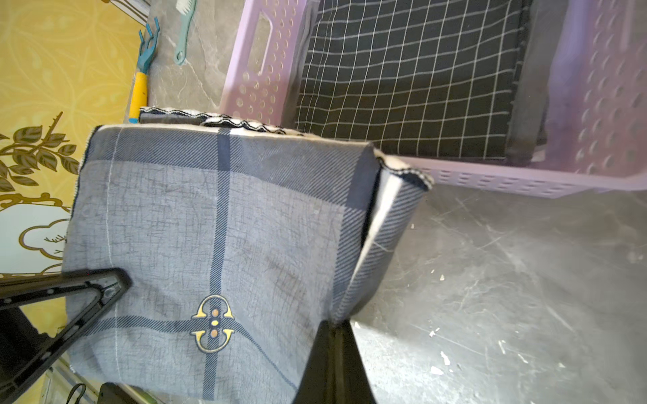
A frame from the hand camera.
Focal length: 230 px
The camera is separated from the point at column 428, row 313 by 221 mm.
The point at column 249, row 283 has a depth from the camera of 148 mm.
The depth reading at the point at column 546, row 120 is 202 mm.
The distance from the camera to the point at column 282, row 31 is 305 mm.
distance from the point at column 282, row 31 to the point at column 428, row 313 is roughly 363 mm
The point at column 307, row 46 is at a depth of 310 mm.
